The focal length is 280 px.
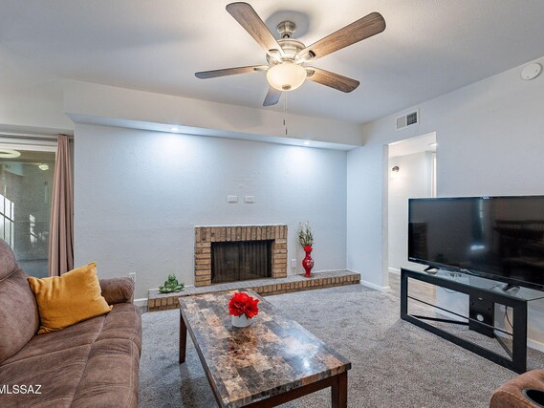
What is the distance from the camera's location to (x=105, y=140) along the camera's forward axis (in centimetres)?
335

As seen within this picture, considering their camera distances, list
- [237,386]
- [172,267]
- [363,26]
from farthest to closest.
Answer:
[172,267] → [363,26] → [237,386]

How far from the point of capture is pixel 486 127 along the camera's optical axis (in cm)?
293

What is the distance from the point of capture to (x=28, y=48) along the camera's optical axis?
7.50ft

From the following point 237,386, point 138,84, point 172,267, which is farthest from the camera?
point 172,267

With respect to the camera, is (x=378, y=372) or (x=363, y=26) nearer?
(x=363, y=26)

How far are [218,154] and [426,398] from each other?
3.40 m

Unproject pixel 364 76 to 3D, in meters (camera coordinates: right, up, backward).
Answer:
(0.94, 1.30, -2.86)

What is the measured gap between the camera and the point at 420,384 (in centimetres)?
199

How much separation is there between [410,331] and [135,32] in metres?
3.66

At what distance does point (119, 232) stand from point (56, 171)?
50.5 inches

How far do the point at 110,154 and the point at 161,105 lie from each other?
2.90 feet

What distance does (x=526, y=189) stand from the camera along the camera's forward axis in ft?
8.58

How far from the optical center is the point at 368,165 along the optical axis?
4.45 metres

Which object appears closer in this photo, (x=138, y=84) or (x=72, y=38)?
(x=72, y=38)

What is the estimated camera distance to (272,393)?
1.19m

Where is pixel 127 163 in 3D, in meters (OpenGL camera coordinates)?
(-1.83, 0.51, -3.45)

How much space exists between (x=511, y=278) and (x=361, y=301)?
1714 millimetres

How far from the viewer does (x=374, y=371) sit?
2.14m

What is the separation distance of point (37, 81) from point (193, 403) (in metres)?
3.57

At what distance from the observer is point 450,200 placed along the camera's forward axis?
9.42ft

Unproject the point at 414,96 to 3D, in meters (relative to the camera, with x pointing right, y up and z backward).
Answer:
(1.71, 1.29, -3.40)

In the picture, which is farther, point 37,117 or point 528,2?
point 37,117
